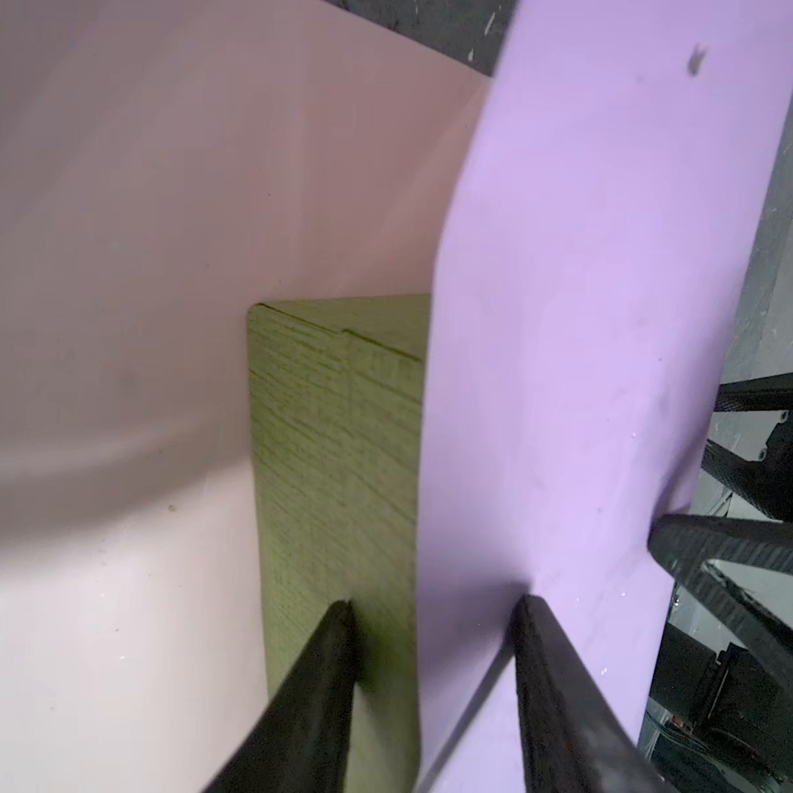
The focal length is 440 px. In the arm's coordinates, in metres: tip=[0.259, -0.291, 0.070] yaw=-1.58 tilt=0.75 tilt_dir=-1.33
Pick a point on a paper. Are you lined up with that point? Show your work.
Paper: pixel (603, 219)
Going straight down, the gripper lands at: (432, 633)
Offset right in the image ~ 0.012 m
Offset up in the image ~ 0.077 m
Image right, in the arm's axes = (cos(yaw), sin(yaw)) = (cos(-1.58), sin(-1.58)) = (-0.009, -1.000)
Image up, in the arm's axes = (-sin(yaw), cos(yaw)) = (1.000, -0.009)
Move = offset right * image right + offset up * image up = 0.012 * (-0.009, -1.000) + 0.077 * (1.000, -0.009) = (0.077, -0.013) m
New position = tip + move = (0.259, -0.291) + (0.077, -0.013) = (0.336, -0.304) m
Length of the move = sqrt(0.077**2 + (-0.013)**2) = 0.078 m
Lined up (within 0.02 m)? 0.078 >= 0.02, so no
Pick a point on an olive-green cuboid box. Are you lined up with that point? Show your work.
Olive-green cuboid box: pixel (334, 353)
Going straight down, the gripper lands at: (432, 633)
Offset right in the image ~ -0.014 m
Offset up in the image ~ 0.057 m
Image right, in the arm's axes = (cos(yaw), sin(yaw)) = (cos(-1.58), sin(-1.58)) = (-0.009, -1.000)
Image up, in the arm's axes = (-sin(yaw), cos(yaw)) = (1.000, -0.009)
Move = offset right * image right + offset up * image up = -0.014 * (-0.009, -1.000) + 0.057 * (1.000, -0.009) = (0.057, 0.013) m
New position = tip + move = (0.259, -0.291) + (0.057, 0.013) = (0.316, -0.278) m
Length of the move = sqrt(0.057**2 + 0.013**2) = 0.058 m
Lined up (within 0.02 m)? 0.058 >= 0.02, so no
